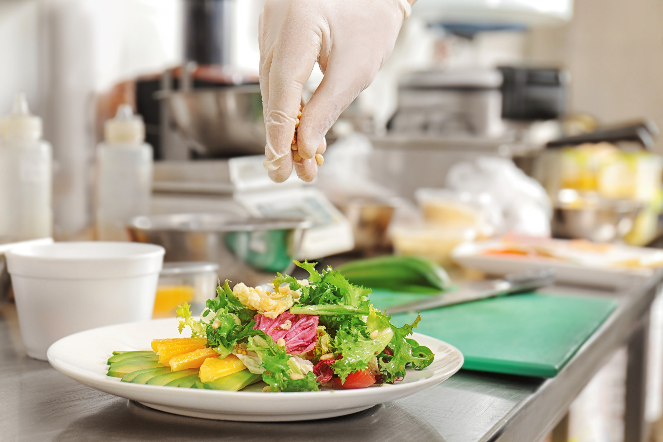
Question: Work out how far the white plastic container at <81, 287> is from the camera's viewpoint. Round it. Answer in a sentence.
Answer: The camera's distance to the white plastic container at <81, 287> comes out to 86 cm.

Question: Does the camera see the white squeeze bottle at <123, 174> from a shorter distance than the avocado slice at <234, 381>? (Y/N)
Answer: N

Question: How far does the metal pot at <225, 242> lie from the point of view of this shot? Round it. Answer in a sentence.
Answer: From the viewpoint of this photo, the metal pot at <225, 242> is 111 cm away.

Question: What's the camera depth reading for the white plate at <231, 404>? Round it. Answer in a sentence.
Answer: The white plate at <231, 404> sits 69 cm from the camera.

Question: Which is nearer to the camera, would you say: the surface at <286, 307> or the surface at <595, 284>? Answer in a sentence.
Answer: In the depth comparison of the surface at <286, 307> and the surface at <595, 284>, the closer one is the surface at <286, 307>.

